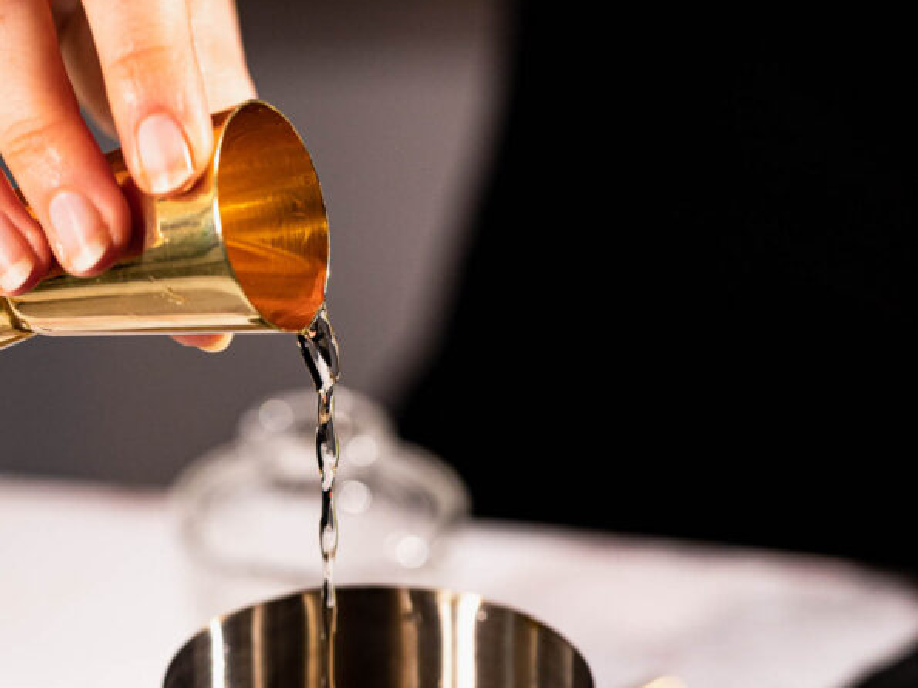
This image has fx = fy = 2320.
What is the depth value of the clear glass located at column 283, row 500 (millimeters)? Around 699 mm.
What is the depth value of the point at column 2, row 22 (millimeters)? Around 427 mm.
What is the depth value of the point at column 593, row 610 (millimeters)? Around 728 mm.
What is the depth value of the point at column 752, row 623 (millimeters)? Around 721 mm.
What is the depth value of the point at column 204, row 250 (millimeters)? Around 401 mm.
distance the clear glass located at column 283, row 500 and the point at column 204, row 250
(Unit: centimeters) About 30 cm apart.
